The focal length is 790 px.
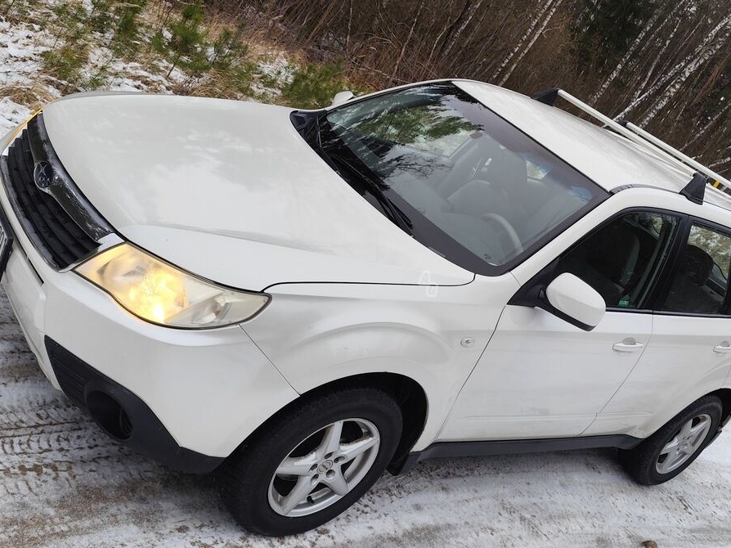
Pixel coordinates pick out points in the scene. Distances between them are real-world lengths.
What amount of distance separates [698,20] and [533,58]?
8.55 metres

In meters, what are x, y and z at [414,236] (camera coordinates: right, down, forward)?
(0.20, -0.15, 3.22)

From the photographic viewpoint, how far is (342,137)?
4.03 metres

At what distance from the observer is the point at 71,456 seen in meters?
3.29

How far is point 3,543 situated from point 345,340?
134cm

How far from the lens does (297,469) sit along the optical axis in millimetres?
3025

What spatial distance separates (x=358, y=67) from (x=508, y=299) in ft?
32.9

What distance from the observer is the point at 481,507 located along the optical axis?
4.07 metres

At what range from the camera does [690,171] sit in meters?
4.83

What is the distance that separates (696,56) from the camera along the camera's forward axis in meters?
17.3

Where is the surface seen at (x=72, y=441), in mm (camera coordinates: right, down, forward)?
(-1197, 688, 3353)

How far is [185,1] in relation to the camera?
11.5 m

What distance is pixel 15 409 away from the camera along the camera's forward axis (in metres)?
3.40

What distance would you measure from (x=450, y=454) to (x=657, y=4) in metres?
23.4

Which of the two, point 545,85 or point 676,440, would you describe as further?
point 545,85

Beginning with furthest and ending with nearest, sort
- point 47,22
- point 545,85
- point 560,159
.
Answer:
1. point 545,85
2. point 47,22
3. point 560,159

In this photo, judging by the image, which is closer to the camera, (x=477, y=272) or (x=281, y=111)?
(x=477, y=272)

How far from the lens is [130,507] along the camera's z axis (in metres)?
3.17

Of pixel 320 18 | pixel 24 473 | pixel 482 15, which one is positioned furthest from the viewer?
pixel 482 15

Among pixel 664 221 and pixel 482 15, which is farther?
pixel 482 15

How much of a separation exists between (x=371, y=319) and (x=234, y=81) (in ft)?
22.8

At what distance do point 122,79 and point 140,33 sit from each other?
163 centimetres

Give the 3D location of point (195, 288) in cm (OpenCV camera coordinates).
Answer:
(-55, 5, 265)
